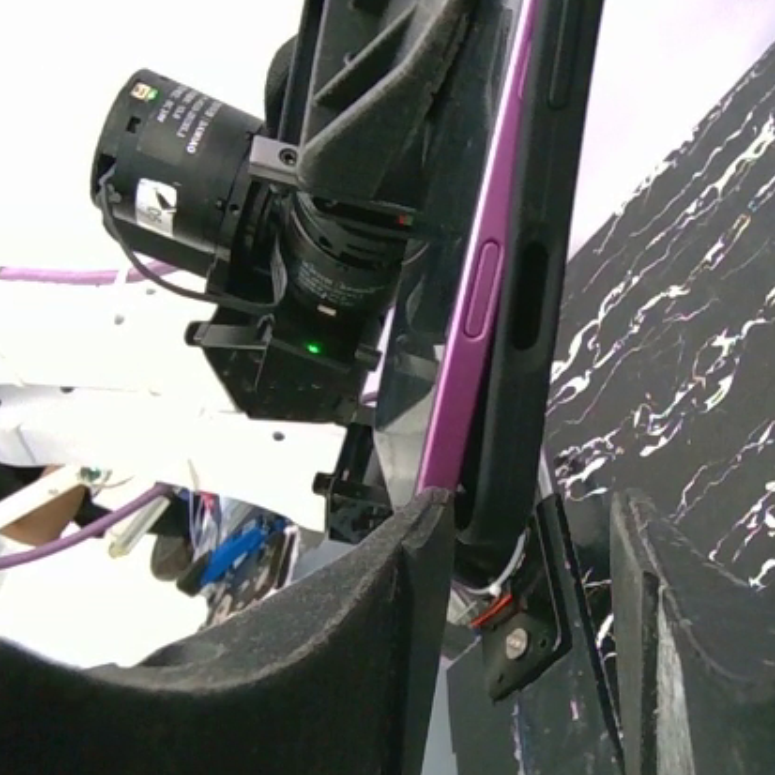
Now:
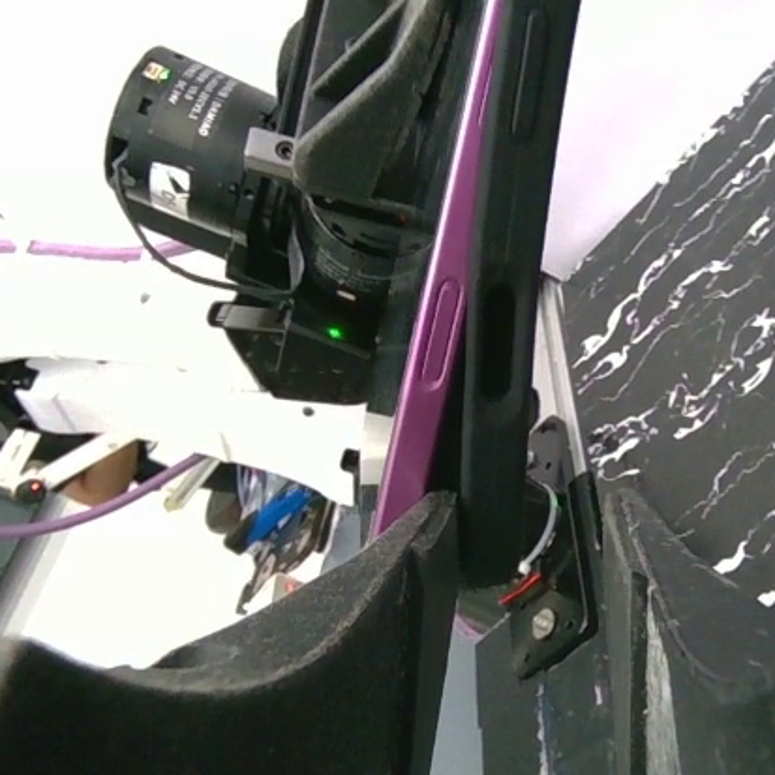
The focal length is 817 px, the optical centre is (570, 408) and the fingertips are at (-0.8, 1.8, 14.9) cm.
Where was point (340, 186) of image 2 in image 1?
[345, 188]
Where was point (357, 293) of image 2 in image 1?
[338, 308]
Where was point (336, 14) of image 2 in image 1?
[334, 31]
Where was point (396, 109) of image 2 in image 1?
[407, 109]
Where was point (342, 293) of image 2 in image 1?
[323, 308]
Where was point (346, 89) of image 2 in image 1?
[353, 94]
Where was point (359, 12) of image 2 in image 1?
[355, 29]
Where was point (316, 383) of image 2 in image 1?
[293, 401]
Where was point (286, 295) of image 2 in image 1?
[269, 309]
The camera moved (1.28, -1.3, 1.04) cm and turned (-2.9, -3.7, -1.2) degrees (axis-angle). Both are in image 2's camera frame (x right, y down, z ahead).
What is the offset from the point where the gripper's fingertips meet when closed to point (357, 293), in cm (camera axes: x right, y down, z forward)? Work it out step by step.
Match in image 1: (338, 308)
Lens distortion: small
Without the rotation = (338, 308) rotated by (2.9, 3.7, 1.2) degrees = (395, 263)
Parallax in x = 395 - 357 = 38 px
Pixels from centre = 395 - 570 = -175 px
Depth = (focal length * move right - pixels from centre * move ahead) / parallax = (817 * 1.28 - (-175) * 1.04) / 38 = (1045.76 - (-182)) / 38 = 1227.76 / 38 = 32.3 cm
Right of the camera = (x - centre x) * depth / focal length = (357 - 570) * 32.3 / 817 = -8.4 cm
Down from the camera = (y - centre y) * depth / focal length = (293 - 408) * 32.3 / 817 = -4.5 cm
From the fingertips = (right, down, depth) - fingertips = (-8.4, -4.5, 32.3) - (-0.8, 1.8, 14.9) = (-7.6, -6.3, 17.4) cm
Between the fingers? no
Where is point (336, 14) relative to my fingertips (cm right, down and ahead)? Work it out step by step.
Match in image 1: (334, 31)
Lens distortion: small
Without the rotation = (334, 31) rotated by (2.9, 3.7, 1.2) degrees = (393, -18)
Parallax in x = 393 - 336 = 57 px
Pixels from centre = 393 - 570 = -177 px
Depth = (focal length * move right - pixels from centre * move ahead) / parallax = (817 * 1.28 - (-177) * 1.04) / 57 = (1045.76 - (-184.08)) / 57 = 1229.84 / 57 = 21.6 cm
Right of the camera = (x - centre x) * depth / focal length = (336 - 570) * 21.6 / 817 = -6.2 cm
Down from the camera = (y - centre y) * depth / focal length = (14 - 408) * 21.6 / 817 = -10.4 cm
From the fingertips = (right, down, depth) - fingertips = (-6.2, -10.4, 21.6) - (-0.8, 1.8, 14.9) = (-5.4, -12.2, 6.7) cm
Between the fingers? no
